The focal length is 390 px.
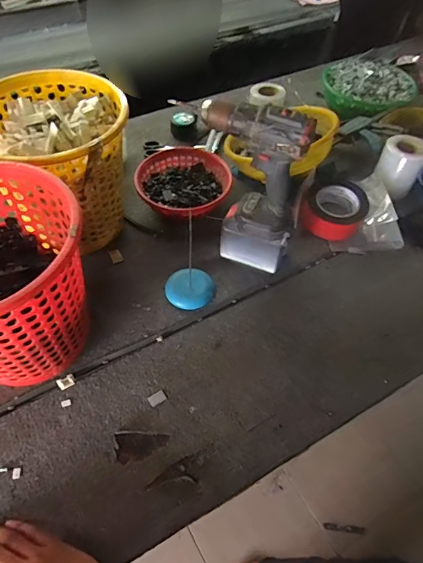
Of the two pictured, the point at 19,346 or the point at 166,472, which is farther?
the point at 166,472

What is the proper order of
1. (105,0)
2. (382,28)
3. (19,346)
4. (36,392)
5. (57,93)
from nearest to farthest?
(19,346)
(36,392)
(57,93)
(382,28)
(105,0)

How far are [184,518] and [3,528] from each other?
0.738 ft

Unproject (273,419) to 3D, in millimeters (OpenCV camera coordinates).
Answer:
(92, 207, 583)

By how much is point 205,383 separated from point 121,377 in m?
0.13

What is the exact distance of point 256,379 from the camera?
0.62 meters

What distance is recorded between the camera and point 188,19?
1478 millimetres

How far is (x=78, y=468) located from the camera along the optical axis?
0.53 meters

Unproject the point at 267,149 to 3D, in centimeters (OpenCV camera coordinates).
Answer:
(7.7, -18.1, 54.8)

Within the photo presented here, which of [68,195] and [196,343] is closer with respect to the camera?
[68,195]

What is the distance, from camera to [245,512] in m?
1.46

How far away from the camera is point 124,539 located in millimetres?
473

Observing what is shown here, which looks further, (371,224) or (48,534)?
(371,224)

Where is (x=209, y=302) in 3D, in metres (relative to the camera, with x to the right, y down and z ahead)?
(-0.005, 0.039, 0.694)

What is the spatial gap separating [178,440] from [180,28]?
4.988 ft

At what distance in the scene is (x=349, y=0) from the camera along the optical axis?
127.9cm

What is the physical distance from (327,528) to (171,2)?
1992 millimetres

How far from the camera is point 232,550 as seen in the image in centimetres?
141.5

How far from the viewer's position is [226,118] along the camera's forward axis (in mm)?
541

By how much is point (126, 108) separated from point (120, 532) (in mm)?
594

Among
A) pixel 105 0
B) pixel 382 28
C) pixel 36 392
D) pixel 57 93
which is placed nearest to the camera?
pixel 36 392

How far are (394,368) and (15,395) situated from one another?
1.990 feet

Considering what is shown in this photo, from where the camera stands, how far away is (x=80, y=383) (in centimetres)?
59.6
